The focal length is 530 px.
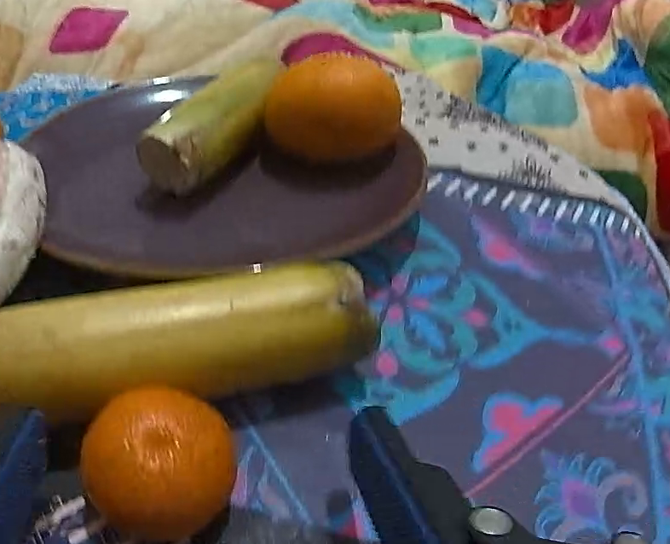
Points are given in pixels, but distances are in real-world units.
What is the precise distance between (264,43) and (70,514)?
0.449m

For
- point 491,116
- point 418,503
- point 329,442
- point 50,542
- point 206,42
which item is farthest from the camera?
point 206,42

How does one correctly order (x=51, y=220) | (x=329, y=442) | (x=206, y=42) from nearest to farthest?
1. (x=329, y=442)
2. (x=51, y=220)
3. (x=206, y=42)

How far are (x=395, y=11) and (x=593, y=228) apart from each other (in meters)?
0.554

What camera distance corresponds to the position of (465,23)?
661mm

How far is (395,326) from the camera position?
18.4cm

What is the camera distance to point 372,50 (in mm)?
477

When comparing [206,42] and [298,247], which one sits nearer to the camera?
[298,247]

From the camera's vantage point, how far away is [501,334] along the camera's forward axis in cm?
18.7

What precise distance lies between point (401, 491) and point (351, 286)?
0.069 metres

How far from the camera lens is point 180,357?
124 millimetres

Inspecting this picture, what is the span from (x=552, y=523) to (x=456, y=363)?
0.063 m

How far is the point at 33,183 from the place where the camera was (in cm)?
15.8

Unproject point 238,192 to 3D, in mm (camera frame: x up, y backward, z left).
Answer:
(35, -227, 42)

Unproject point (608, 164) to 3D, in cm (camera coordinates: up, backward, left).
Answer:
(10.4, -46.9, -27.9)

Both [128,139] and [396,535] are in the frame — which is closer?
[396,535]

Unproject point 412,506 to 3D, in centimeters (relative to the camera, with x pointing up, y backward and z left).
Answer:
(-3.9, -8.3, -1.5)

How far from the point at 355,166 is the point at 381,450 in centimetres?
16.7

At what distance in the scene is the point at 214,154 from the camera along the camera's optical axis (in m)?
0.211

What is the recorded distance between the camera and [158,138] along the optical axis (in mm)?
194

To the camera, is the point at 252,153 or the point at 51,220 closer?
the point at 51,220

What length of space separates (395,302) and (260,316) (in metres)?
0.072

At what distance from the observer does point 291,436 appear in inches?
5.63
